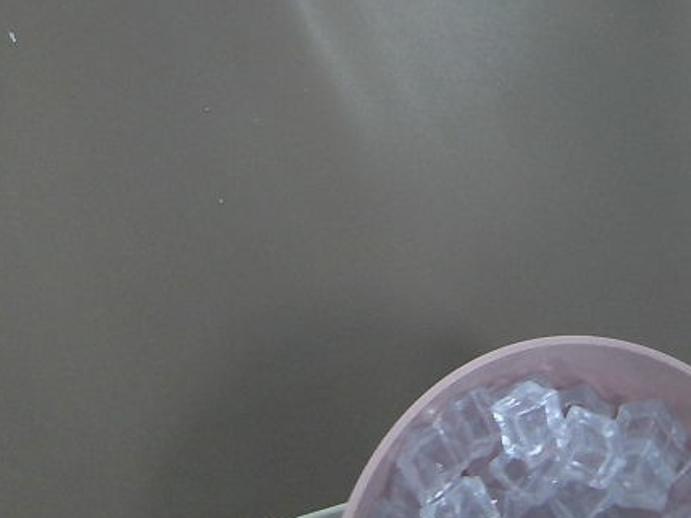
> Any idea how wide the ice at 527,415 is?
0.027 m
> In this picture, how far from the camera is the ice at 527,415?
0.316 m
